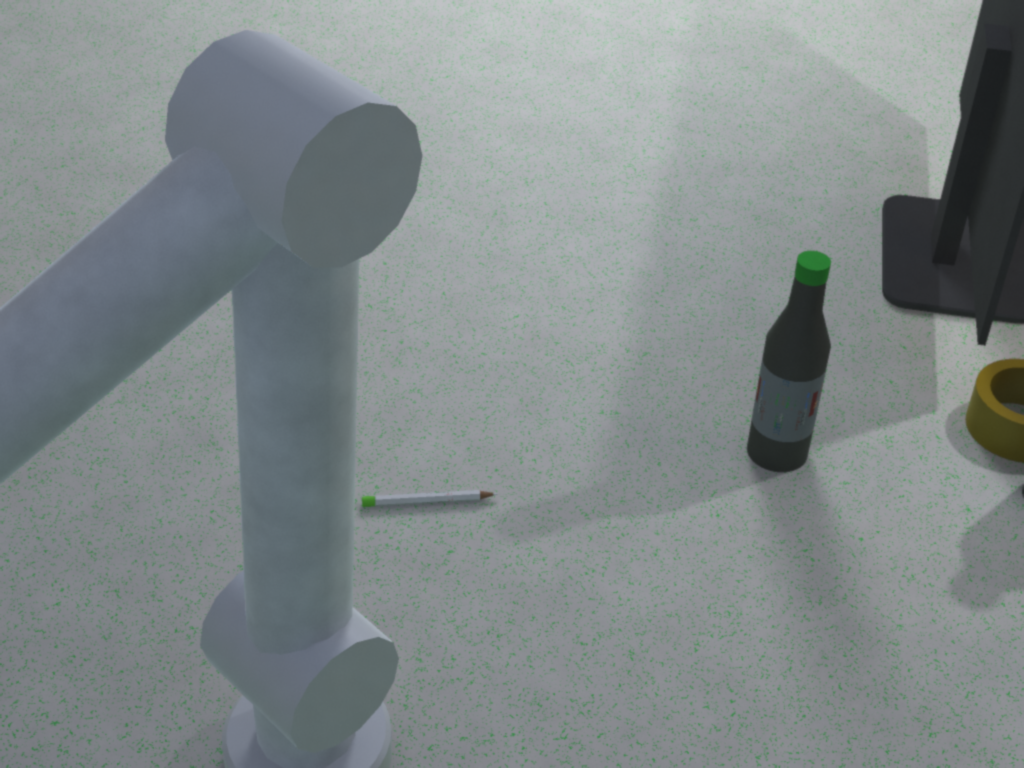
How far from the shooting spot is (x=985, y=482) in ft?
4.87

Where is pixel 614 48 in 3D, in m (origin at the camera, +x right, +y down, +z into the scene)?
(0.142, -0.464, 2.124)

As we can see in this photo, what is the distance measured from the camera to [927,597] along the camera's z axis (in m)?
1.37

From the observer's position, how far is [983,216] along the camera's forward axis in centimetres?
160.1

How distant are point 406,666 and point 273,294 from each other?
19.48 inches

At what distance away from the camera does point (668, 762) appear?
1226mm

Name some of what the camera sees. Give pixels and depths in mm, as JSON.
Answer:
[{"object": "pencil", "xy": [425, 498], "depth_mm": 1433}]

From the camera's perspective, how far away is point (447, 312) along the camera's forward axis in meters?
1.66

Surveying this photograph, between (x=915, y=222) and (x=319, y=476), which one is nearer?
(x=319, y=476)

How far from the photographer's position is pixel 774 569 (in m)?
1.39

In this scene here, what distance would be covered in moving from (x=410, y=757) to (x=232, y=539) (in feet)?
0.95

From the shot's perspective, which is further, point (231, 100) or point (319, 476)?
point (319, 476)

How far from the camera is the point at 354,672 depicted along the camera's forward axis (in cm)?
110.1

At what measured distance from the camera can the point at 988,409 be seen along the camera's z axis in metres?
1.50

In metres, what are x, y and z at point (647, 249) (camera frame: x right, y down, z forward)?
(0.155, -0.154, 1.762)

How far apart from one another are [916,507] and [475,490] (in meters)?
0.42

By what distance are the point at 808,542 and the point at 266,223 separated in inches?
29.26

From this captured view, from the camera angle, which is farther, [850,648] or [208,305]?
[850,648]
